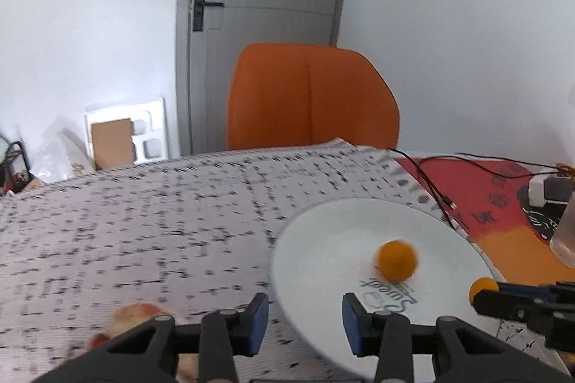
To centre the brownish-yellow round fruit at (397,261) in a zoomed-in view, which direction should the image itself be dragged, left or right? Left
Suppose the arm on whichever side of the frame is closer handles the brownish-yellow round fruit at (397,261). Is that the right-side arm? Yes
